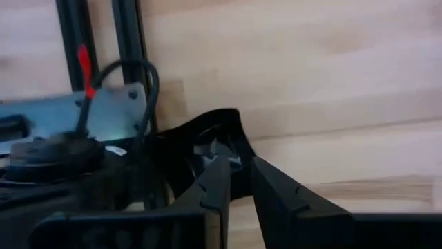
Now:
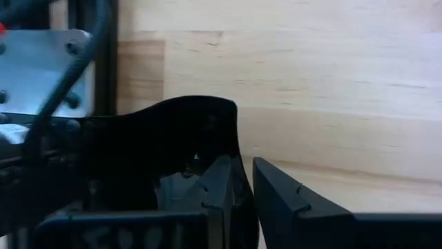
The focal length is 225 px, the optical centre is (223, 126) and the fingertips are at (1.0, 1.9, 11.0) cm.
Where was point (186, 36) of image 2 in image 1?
[196, 76]
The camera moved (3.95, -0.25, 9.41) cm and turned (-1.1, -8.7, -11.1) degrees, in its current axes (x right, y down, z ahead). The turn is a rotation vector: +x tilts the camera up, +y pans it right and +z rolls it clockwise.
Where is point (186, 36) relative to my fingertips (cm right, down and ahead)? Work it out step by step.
Same point in image 1: (196, 76)
Lens distortion: small
With the camera's turn undone = (196, 76) rotated by (1.1, 8.7, 11.1) degrees = (241, 71)
Disparity in x = 241 - 186 = 55 px
Pixels from centre = 241 - 223 = 18 px
Depth = (focal length × move right - pixels from centre × move ahead) / disparity = (225 × 3.95 - 18 × 9.41) / 55 = (888.75 - 169.38) / 55 = 719.37 / 55 = 13.1 cm
Right of the camera = (x - centre x) × depth / focal length = (186 - 223) × 13.1 / 225 = -2.2 cm
Down from the camera = (y - centre y) × depth / focal length = (36 - 126) × 13.1 / 225 = -5.2 cm
Offset = (right, down, depth) - fingertips = (-2.2, -5.2, 13.1) - (1.0, 1.9, 11.0) = (-3.2, -7.1, 2.1) cm
Would the fingertips close on that exact spot? no
